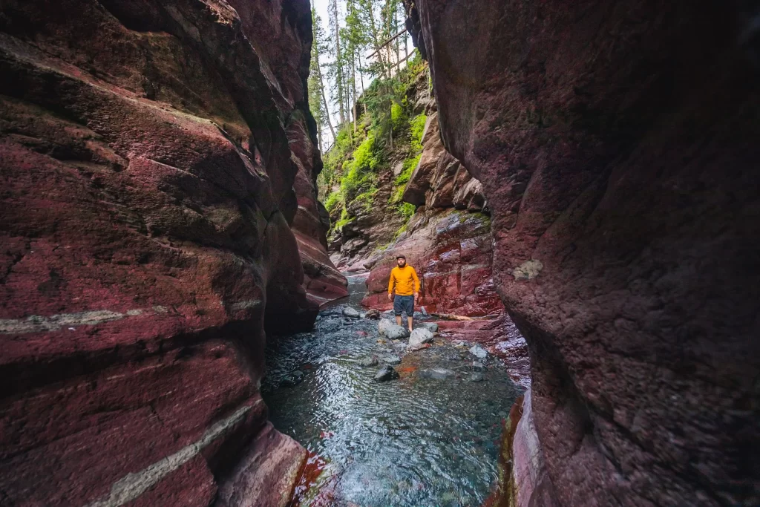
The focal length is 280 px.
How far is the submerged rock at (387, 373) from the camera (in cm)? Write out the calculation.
Edges: (373, 378), (398, 373)
True span ≈ 40.1 cm
Span in the image = √((398 − 373)² + (378 − 373)²) = 25 px
Distance = focal length × true span ÷ span in the image = 280 × 40.1 ÷ 25 = 449.1 cm
